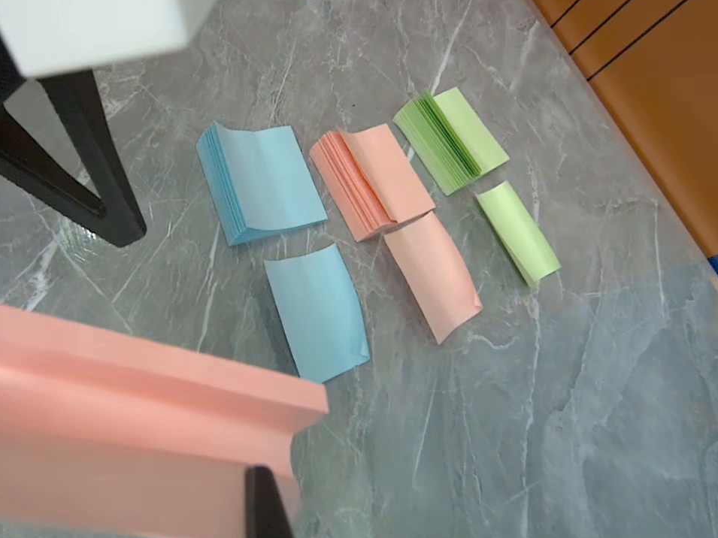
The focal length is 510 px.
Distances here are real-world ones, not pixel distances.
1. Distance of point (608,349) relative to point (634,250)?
10.4cm.
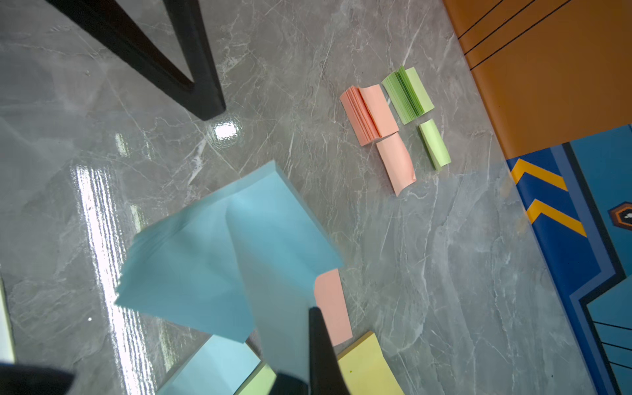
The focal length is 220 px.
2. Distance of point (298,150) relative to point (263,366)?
22.5cm.
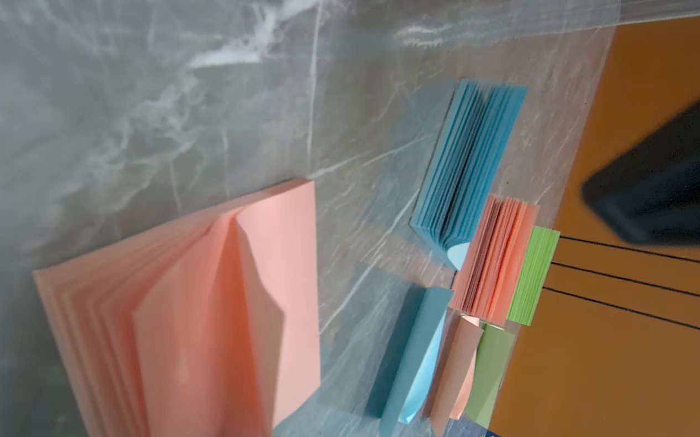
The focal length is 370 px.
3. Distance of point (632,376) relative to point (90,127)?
62.8cm.
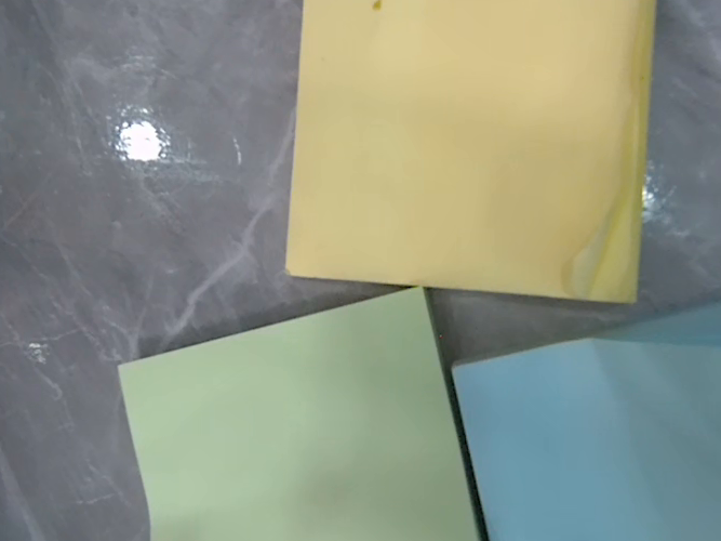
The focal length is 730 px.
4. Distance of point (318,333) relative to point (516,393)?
4.7cm.
